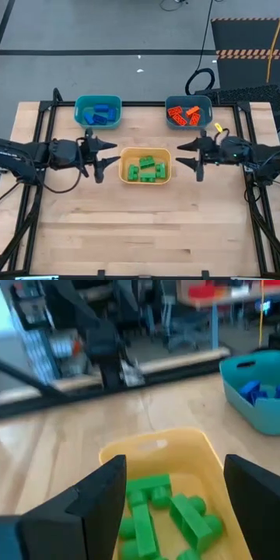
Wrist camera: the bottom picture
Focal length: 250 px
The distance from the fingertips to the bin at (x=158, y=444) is 23.8cm.
